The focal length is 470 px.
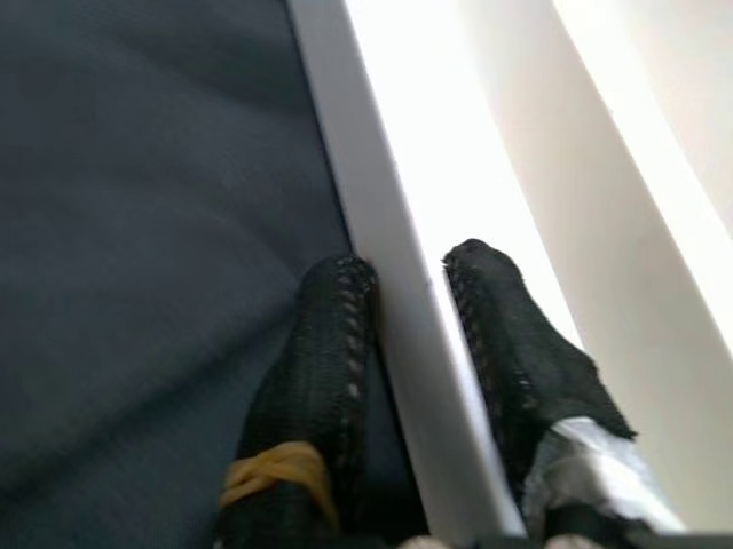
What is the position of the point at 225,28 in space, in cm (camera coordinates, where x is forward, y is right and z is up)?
(13.2, -4.1, 6.9)

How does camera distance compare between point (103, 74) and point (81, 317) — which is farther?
point (103, 74)

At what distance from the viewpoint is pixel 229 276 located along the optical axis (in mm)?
102

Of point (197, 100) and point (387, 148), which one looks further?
point (197, 100)

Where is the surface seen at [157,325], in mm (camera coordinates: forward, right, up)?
(93, -42, -11)

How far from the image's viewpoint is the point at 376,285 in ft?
0.360

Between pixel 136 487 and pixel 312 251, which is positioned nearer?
pixel 136 487

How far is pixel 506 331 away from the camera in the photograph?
0.222 feet

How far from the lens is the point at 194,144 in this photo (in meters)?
0.117

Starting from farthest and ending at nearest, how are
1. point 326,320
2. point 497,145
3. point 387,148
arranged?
point 497,145, point 387,148, point 326,320

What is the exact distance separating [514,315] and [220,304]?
60mm

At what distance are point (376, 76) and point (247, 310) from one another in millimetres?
59

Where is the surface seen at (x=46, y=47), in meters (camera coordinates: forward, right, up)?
(0.116, -0.081, 0.056)

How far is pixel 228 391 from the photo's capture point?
0.303ft

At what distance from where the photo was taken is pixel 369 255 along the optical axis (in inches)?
4.44

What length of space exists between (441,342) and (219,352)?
1.77 inches

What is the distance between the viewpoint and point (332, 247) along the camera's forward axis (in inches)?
4.50

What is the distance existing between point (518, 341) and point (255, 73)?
10.7 cm

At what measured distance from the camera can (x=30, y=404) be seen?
0.081m

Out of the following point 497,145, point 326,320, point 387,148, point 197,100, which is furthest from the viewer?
point 497,145

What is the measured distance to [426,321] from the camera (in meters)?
0.085

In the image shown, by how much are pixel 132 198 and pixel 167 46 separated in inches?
1.94
